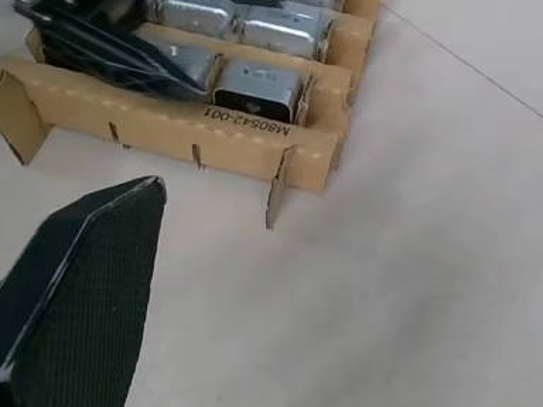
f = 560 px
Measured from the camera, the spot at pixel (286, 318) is 0.267 meters away.
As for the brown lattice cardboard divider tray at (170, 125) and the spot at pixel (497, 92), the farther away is the spot at pixel (497, 92).
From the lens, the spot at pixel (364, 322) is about 0.266 meters away.
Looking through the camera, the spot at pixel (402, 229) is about 0.291 meters away.
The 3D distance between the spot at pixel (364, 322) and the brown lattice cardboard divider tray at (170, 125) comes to 0.133 meters.
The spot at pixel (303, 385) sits 0.252 meters from the camera.
